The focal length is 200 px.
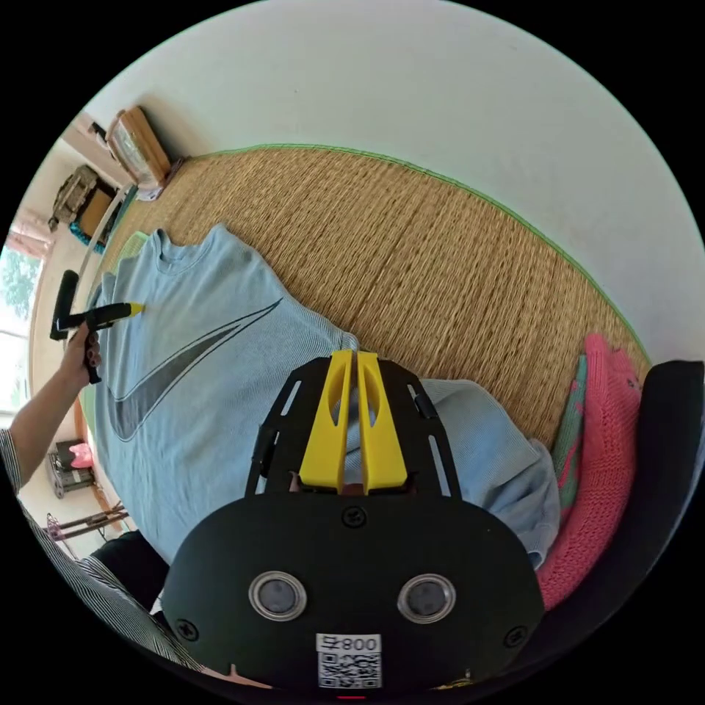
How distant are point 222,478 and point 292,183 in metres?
0.462

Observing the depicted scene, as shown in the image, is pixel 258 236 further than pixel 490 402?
Yes

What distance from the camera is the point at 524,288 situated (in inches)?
7.94

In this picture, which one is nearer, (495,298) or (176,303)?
(495,298)

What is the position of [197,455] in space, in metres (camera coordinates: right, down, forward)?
(-0.236, 0.147, 0.238)

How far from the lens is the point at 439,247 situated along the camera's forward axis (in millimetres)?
217

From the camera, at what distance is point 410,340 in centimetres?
22.0

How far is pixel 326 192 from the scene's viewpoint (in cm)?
24.0

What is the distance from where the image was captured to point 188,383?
249 millimetres

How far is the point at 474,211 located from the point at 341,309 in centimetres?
23.5

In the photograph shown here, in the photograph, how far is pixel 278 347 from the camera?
227 mm

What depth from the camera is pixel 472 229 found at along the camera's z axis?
0.691 ft

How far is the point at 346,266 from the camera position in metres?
0.233

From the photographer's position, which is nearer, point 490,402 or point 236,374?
point 490,402

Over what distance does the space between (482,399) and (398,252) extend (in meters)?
0.194

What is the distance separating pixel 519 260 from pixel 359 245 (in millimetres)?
220

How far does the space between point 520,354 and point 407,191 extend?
263 millimetres

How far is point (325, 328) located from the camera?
21.3cm

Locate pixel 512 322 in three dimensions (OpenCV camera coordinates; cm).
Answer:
(19.9, -4.5, 20.4)

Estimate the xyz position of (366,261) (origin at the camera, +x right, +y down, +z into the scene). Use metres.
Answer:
(0.018, -0.117, 0.229)

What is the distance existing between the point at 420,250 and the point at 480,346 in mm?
135
